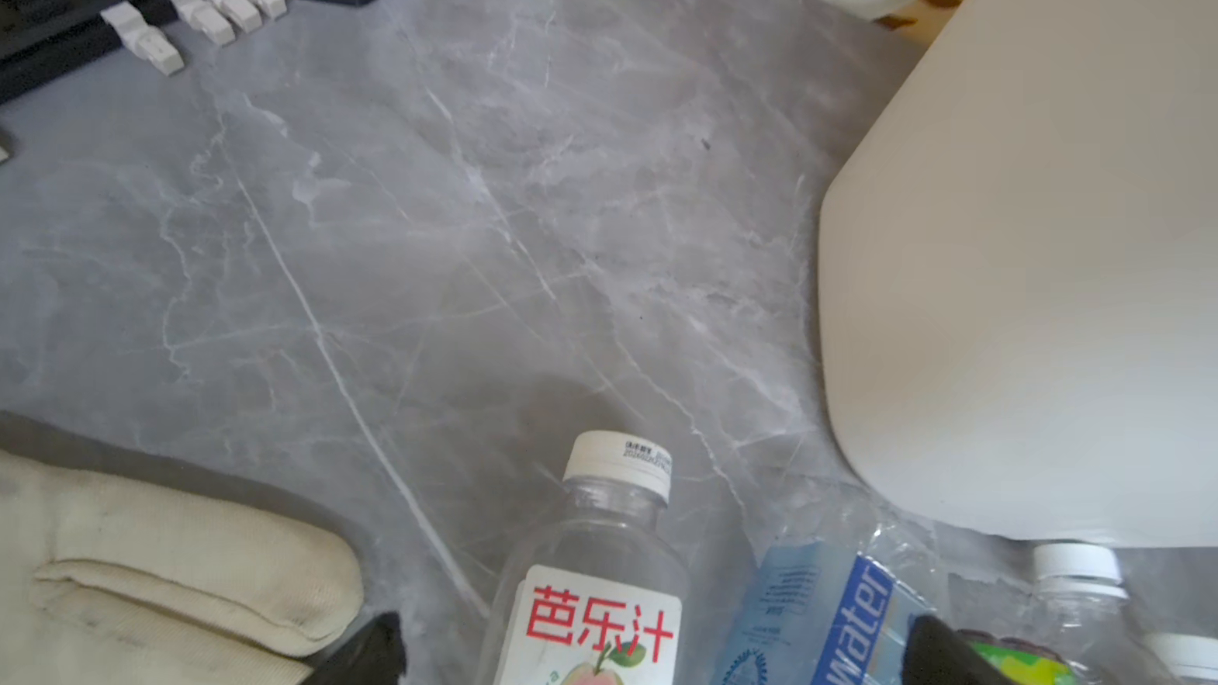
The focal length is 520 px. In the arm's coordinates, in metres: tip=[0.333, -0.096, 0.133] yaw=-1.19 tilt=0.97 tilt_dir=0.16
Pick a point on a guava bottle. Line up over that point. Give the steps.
Guava bottle: at (578, 669)
Spot straight below the gripper: (576, 643)
Error right in the picture: about 0.001 m
Error up in the picture: about -0.007 m
Picture right, in the arm's axes = (cos(yaw), sin(yaw)) = (cos(-1.19), sin(-1.19)) = (0.372, -0.928)
Picture up, in the arm's axes = (-sin(yaw), cos(yaw)) = (0.928, 0.372)
Move = error right * picture right + error up * picture up = 0.001 * (0.372, -0.928) + (-0.007) * (0.928, 0.372) = (-0.006, -0.004) m
Goal = tip + move = (0.333, -0.096) + (-0.006, -0.004) = (0.327, -0.100) m
Distance to move = sqrt((-0.006)^2 + (-0.004)^2) = 0.007 m
Lined up already (within 0.02 m)? 0.007 < 0.02, so yes
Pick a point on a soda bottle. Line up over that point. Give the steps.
Soda bottle: at (820, 684)
Spot straight below the gripper: (576, 643)
Error right in the picture: about 0.074 m
Error up in the picture: about -0.010 m
Picture right, in the arm's axes = (cos(yaw), sin(yaw)) = (cos(-1.19), sin(-1.19)) = (0.372, -0.928)
Picture up, in the arm's axes = (-sin(yaw), cos(yaw)) = (0.928, 0.372)
Move = error right * picture right + error up * picture up = 0.074 * (0.372, -0.928) + (-0.010) * (0.928, 0.372) = (0.018, -0.072) m
Goal = tip + move = (0.333, -0.096) + (0.018, -0.072) = (0.351, -0.168) m
Distance to move = sqrt(0.018^2 + (-0.072)^2) = 0.074 m
Lined up already (within 0.02 m)? 0.074 >= 0.02, so no
